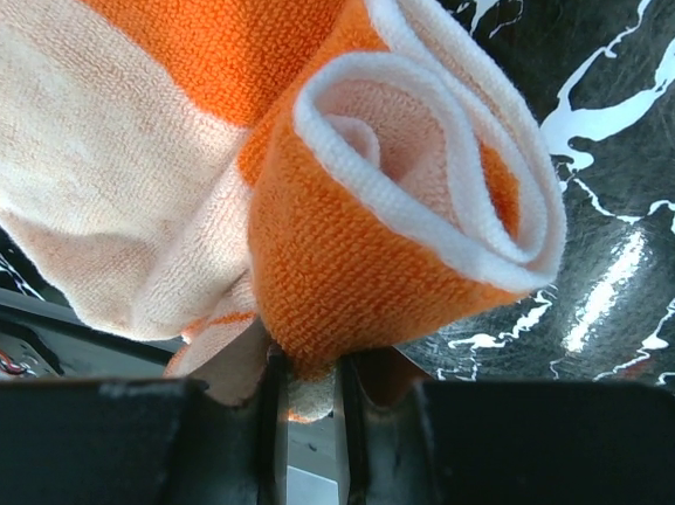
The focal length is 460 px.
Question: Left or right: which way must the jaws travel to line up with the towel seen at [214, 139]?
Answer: left

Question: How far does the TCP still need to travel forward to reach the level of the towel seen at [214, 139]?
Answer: approx. 22 millimetres

